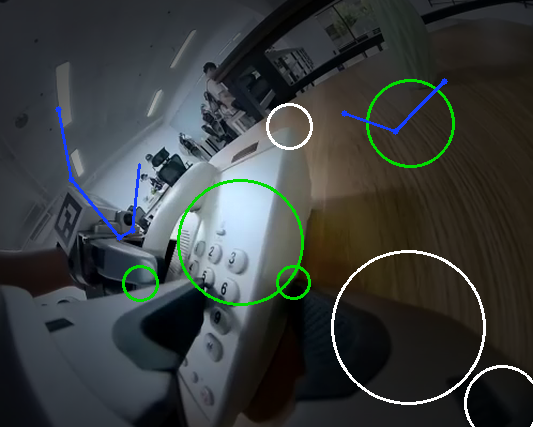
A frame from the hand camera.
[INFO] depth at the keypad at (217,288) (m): 0.10
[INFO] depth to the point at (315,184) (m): 0.17
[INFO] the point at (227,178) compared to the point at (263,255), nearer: point at (263,255)
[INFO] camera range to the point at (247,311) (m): 0.10
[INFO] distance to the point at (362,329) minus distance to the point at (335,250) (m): -0.07
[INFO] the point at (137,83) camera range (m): 2.87
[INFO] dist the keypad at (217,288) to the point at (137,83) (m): 5.88
